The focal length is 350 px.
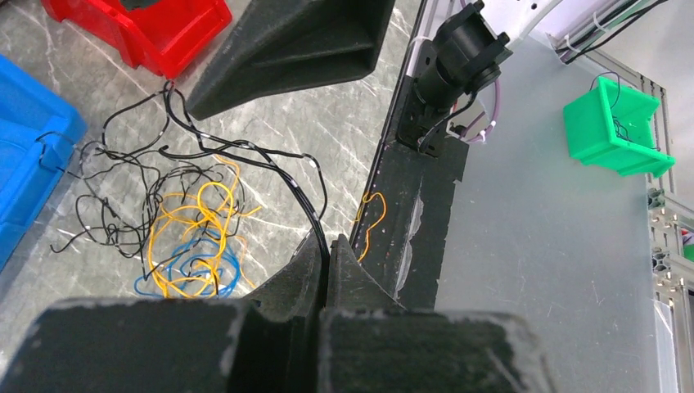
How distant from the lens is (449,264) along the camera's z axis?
45.3 cm

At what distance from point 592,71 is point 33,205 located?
35.48 inches

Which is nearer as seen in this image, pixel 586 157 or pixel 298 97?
pixel 298 97

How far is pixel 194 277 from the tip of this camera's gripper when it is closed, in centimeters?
26.1

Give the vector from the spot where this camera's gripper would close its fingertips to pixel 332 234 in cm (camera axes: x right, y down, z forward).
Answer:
(-1.0, 2.5, 26.9)

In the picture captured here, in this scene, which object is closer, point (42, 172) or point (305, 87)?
point (305, 87)

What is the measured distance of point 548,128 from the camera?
599 millimetres

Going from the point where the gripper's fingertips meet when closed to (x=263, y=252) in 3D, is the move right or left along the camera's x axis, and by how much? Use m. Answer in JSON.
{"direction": "left", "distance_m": 0.085}

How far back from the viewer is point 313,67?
0.149m

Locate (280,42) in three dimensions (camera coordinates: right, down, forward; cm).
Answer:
(-2.3, -5.5, 12.5)

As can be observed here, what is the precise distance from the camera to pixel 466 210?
48.9 cm

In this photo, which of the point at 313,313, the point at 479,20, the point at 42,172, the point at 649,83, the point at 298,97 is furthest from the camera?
the point at 649,83

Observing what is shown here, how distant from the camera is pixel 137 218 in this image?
356 mm

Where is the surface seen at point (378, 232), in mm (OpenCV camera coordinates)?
(40, 42, 436)

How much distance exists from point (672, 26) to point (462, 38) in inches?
25.65

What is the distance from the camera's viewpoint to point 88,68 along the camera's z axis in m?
0.386

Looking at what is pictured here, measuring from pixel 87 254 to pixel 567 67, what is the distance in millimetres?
815

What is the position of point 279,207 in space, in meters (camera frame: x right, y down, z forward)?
(-0.077, 0.010, 0.408)

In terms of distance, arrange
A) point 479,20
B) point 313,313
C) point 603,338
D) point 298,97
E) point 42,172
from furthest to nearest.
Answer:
1. point 603,338
2. point 298,97
3. point 479,20
4. point 42,172
5. point 313,313

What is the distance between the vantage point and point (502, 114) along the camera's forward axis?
57.3cm

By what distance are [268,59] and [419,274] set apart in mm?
356

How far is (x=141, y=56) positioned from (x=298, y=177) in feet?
0.722

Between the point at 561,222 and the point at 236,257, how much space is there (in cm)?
48.2

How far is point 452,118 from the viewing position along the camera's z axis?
0.518 meters

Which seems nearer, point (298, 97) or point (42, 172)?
point (42, 172)

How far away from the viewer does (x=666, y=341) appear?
21.27 inches

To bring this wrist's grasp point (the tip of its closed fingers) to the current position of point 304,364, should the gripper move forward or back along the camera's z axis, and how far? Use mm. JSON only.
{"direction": "back", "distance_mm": 94}
